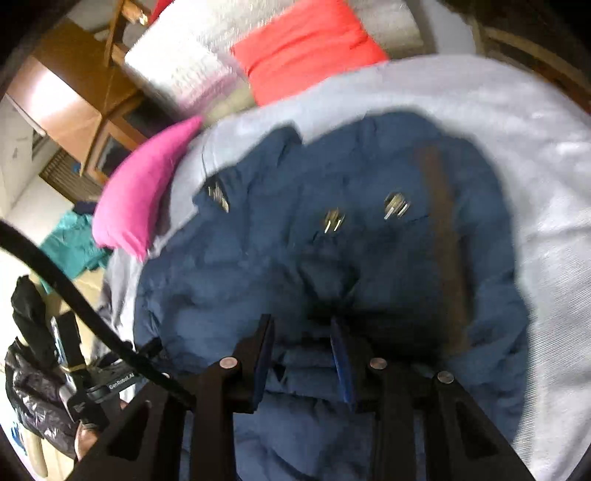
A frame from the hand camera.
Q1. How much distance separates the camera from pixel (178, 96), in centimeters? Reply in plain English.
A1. The camera sees pixel (178, 96) at a depth of 64.6 cm.

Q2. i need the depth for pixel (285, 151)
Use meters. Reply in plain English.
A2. From the lens, pixel (285, 151) is about 0.249 m away.

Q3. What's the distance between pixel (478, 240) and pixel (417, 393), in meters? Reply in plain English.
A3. The estimated distance from pixel (417, 393) to pixel (478, 240) is 0.081 m.

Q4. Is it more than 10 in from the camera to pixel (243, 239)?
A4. No

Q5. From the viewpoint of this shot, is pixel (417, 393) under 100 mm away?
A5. Yes

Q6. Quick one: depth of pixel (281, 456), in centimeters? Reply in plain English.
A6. From the viewpoint of this photo, pixel (281, 456) is 11.3 cm away.

